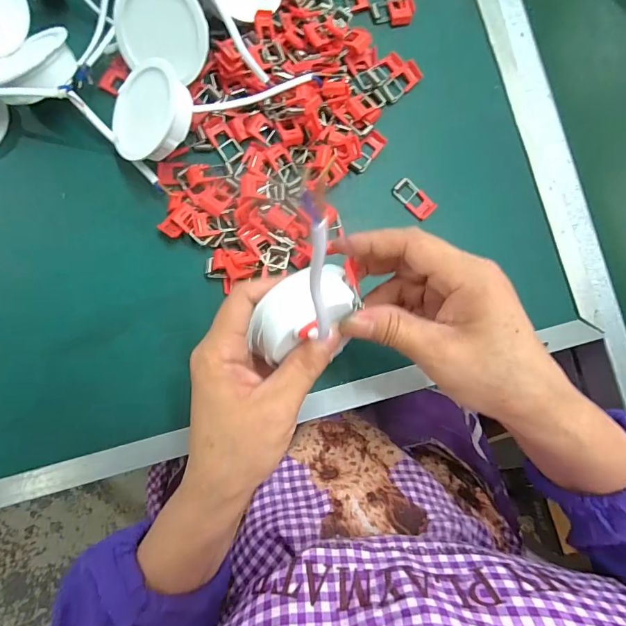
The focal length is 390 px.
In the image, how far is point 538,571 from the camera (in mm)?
227

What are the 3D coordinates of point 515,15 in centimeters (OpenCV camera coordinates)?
(18.2, -26.8, 36.2)

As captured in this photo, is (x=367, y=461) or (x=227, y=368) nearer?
(x=227, y=368)

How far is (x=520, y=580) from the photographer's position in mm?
215

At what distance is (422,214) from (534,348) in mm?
167

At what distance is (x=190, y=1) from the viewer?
0.881ft

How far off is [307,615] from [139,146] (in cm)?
31.4

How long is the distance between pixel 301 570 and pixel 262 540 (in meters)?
0.078

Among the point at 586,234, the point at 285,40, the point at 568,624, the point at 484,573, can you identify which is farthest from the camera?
the point at 586,234

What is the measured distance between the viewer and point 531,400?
0.639 ft

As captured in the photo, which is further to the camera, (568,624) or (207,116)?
(207,116)

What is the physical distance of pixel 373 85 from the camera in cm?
33.3

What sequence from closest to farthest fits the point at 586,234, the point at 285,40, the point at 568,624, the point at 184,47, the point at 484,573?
the point at 568,624 → the point at 484,573 → the point at 184,47 → the point at 285,40 → the point at 586,234

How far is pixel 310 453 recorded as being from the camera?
13.37 inches

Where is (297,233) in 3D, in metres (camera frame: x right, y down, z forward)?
(-0.013, -0.063, 0.309)

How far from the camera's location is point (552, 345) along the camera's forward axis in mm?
339

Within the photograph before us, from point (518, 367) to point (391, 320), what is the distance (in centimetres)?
6.3

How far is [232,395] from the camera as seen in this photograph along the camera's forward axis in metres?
0.200

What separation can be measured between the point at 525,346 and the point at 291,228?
181 millimetres

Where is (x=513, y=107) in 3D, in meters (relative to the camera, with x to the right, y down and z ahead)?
(0.173, -0.179, 0.351)

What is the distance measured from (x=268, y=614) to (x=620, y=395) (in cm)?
33.6

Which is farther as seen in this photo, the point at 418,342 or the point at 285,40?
the point at 285,40

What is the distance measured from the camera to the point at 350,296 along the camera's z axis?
0.220 meters
